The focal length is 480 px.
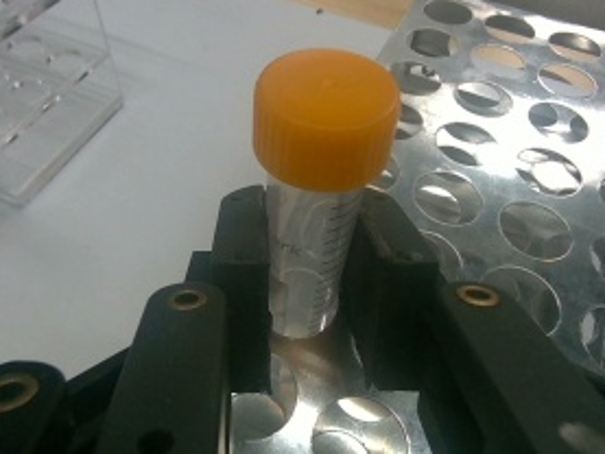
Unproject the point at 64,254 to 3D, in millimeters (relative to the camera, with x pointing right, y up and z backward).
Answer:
(-101, -12, -194)

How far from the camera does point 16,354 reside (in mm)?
168

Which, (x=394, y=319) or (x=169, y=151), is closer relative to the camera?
(x=394, y=319)

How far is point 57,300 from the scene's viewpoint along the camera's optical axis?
182mm

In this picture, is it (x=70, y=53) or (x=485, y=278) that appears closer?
(x=485, y=278)

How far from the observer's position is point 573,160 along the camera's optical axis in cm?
14.5

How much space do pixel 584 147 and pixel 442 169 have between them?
0.152 ft

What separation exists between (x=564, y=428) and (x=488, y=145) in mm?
109

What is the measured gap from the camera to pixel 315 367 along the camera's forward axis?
0.100 m

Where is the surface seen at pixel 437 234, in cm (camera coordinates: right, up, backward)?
(3.4, -0.2, -12.5)

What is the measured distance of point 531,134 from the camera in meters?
0.150

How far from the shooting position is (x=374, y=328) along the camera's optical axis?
0.079m

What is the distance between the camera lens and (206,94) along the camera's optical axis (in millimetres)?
259

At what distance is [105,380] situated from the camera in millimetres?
68

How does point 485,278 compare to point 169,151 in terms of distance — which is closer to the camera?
point 485,278

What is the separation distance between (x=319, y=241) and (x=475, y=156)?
88 millimetres

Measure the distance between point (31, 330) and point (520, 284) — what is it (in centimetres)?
16.8

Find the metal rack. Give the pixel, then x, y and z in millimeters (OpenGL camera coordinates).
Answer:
[560, 153], at (76, 22, -146)
